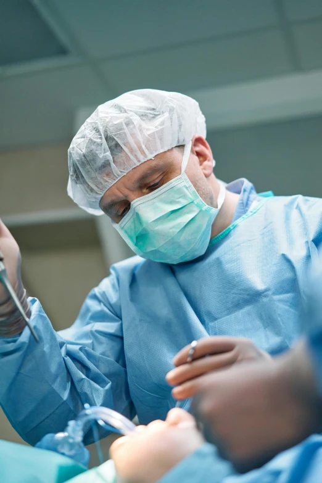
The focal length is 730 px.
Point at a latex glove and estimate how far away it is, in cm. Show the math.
Position in the image: (209, 361)
Edge pixels: (167, 380), (252, 343)
Span in pixels = √((252 − 167)² + (380 − 343)²) = 93 px
Real span ≈ 11.9 cm
Depth = focal length × real span ÷ span in pixels = 730 × 11.9 ÷ 93 = 93.4 cm
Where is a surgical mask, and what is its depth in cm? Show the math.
Position in the image: (170, 221)
Edge pixels: (132, 249), (222, 185)
Span in pixels = √((222 − 132)² + (249 − 185)²) = 110 px
Real span ≈ 18.3 cm
Depth = focal length × real span ÷ span in pixels = 730 × 18.3 ÷ 110 = 121.4 cm
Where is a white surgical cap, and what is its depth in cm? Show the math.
Position in the image: (127, 139)
Edge pixels: (67, 187), (190, 97)
Span in pixels = √((190 − 67)² + (187 − 97)²) = 152 px
Real span ≈ 25.4 cm
Depth = focal length × real span ÷ span in pixels = 730 × 25.4 ÷ 152 = 122.0 cm
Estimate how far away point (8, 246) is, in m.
1.11
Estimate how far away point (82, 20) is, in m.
1.69
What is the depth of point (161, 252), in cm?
121.4
